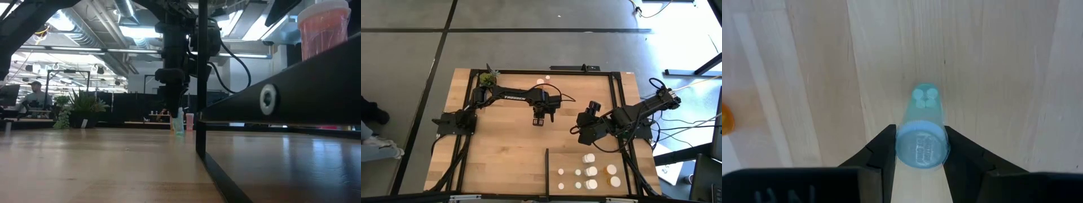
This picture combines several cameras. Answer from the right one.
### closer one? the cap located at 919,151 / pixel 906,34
cap located at 919,151

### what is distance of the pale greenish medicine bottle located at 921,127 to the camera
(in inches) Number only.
3.3

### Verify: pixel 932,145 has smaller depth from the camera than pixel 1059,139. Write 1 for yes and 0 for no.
1

